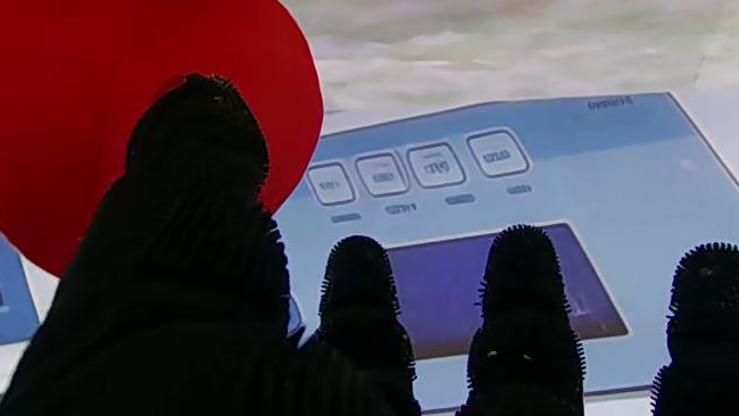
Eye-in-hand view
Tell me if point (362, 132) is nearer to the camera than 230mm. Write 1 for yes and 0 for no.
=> 0
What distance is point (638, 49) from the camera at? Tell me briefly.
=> The depth is 242mm.
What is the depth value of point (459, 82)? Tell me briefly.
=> Roughly 285mm.
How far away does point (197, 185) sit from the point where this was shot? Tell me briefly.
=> I'd say 76mm.
